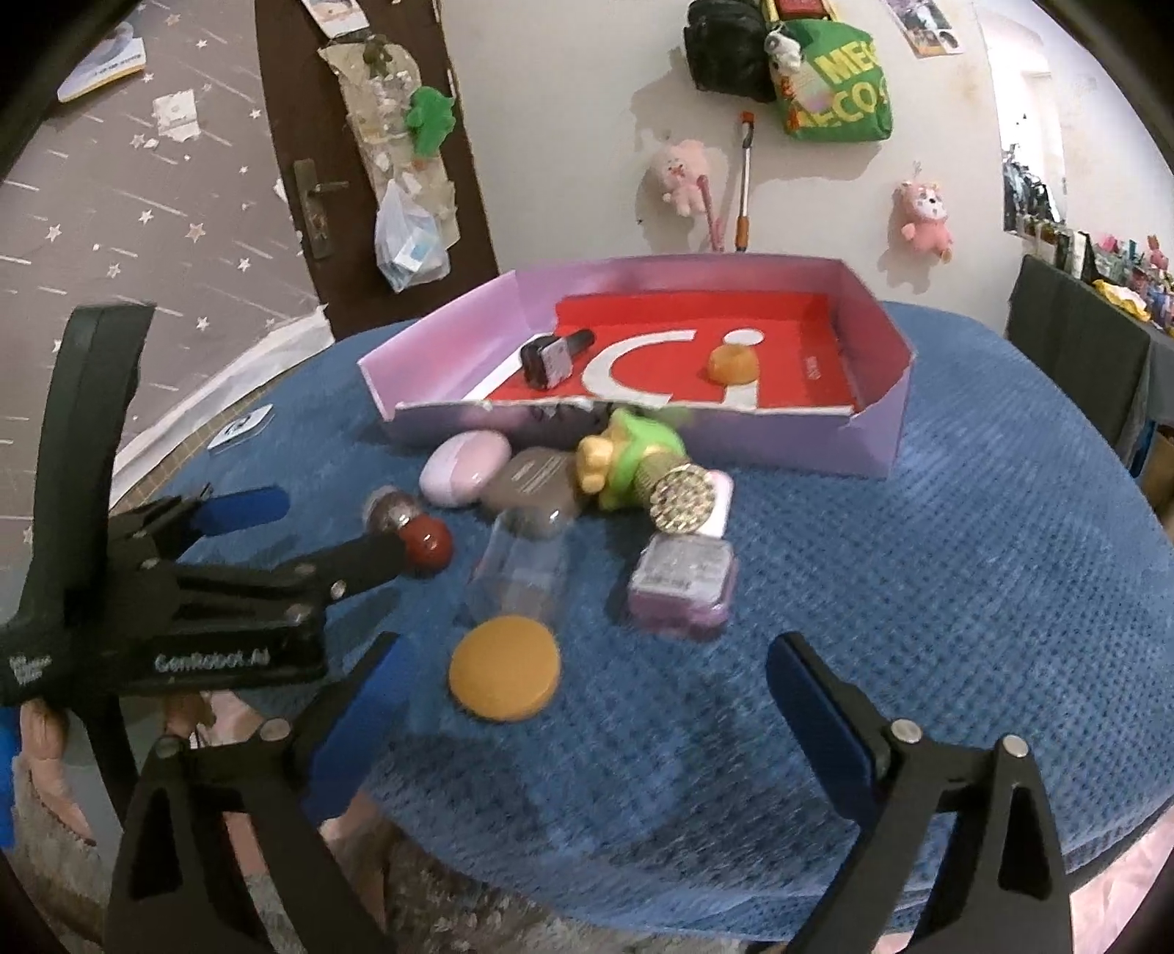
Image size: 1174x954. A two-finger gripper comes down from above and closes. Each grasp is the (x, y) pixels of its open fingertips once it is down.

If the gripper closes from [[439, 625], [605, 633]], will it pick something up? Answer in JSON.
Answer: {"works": true}

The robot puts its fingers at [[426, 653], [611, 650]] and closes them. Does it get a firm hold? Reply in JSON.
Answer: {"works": true}

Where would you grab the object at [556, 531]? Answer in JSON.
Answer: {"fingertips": [[444, 627], [599, 627]]}

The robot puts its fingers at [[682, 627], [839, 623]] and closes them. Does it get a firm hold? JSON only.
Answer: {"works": false, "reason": "finger_hits_object"}

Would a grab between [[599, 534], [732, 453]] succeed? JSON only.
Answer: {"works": false, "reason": "blocked"}

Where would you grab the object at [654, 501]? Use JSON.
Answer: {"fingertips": [[612, 533], [752, 535]]}

